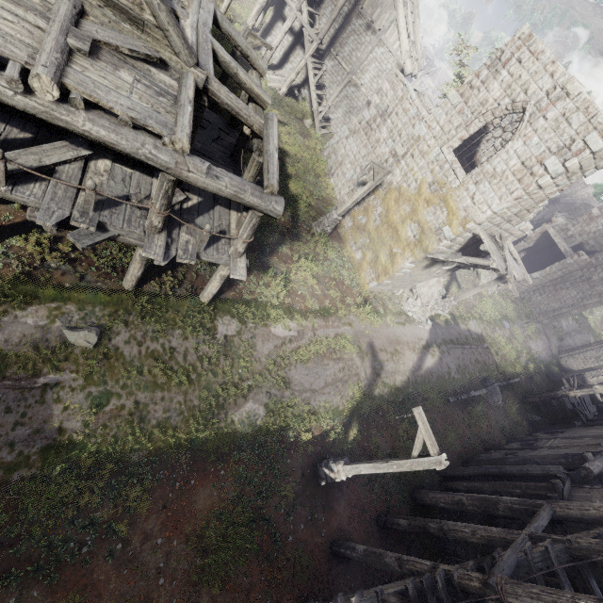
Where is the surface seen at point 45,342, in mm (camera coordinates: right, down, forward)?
(-6565, 1052, 7738)

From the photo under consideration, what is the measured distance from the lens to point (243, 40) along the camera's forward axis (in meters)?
10.5

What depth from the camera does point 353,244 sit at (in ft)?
59.2

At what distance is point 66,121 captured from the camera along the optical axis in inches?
220

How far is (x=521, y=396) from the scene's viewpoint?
73.5 ft

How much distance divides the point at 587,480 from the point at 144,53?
18.4 m

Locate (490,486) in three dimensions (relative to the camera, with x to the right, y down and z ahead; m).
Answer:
(7.89, 7.73, 12.59)

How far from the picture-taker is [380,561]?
8422 mm

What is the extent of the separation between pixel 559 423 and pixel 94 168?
1216 inches

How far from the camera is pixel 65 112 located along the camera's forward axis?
551 cm

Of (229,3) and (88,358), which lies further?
(229,3)

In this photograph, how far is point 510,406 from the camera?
20.5m

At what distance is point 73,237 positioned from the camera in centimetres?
712

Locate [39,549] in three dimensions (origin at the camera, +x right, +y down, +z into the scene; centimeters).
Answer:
(-546, 516, 627)

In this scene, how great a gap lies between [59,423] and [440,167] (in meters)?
17.0

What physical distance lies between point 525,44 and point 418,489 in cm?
1873

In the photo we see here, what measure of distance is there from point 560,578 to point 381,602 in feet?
13.7

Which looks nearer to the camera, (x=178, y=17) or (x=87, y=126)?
(x=87, y=126)

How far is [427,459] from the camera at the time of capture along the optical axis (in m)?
7.95

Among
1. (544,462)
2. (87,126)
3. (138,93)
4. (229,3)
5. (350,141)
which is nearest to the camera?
(87,126)

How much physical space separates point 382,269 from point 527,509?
1121 cm

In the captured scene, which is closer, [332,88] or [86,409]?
[86,409]

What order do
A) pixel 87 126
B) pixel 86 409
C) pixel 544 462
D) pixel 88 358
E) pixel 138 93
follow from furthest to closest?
pixel 544 462, pixel 88 358, pixel 86 409, pixel 138 93, pixel 87 126
